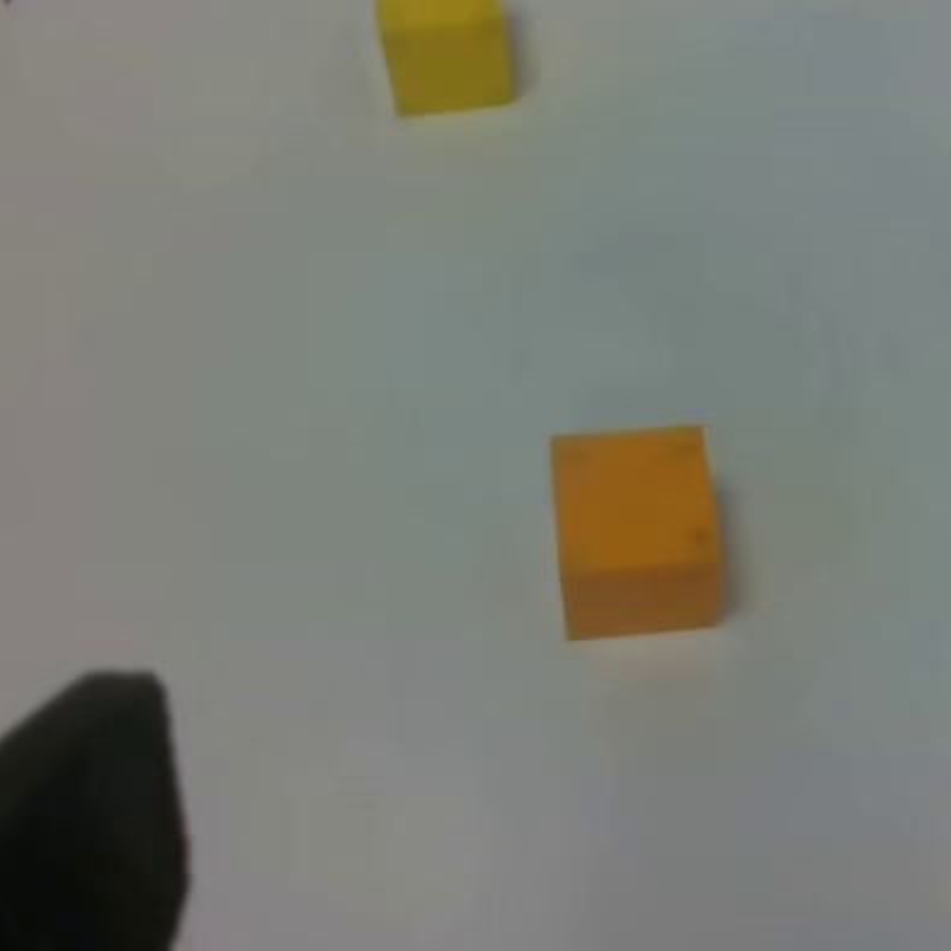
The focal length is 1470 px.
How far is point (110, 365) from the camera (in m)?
0.432
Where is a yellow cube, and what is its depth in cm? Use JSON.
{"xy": [442, 23], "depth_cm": 46.8}
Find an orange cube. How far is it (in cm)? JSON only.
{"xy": [636, 530], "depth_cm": 35.9}
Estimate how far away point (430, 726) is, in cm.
36.5
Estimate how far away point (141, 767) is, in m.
0.103
